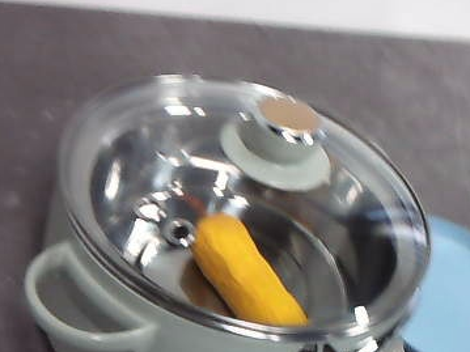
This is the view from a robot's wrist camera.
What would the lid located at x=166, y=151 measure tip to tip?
23.6 centimetres

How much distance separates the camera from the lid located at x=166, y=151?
41.3 centimetres

